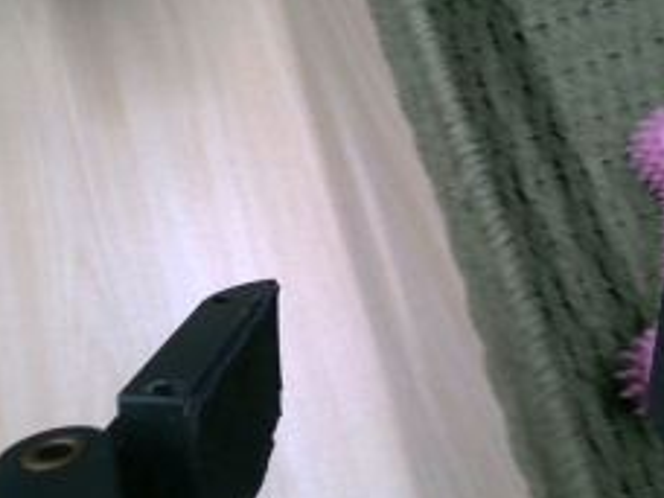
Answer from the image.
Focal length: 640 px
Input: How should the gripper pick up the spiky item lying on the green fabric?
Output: Grip it gently but firmly
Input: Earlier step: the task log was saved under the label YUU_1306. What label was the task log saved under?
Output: The task log was saved under the label YUU_1306.
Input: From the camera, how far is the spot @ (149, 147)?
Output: 315 mm
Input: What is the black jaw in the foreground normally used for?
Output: Gripping and holding objects
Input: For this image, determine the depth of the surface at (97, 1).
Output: 352 mm
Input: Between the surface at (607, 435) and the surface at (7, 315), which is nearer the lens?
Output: the surface at (607, 435)
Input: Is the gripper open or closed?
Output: Open
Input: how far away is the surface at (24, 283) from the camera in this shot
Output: 308 mm
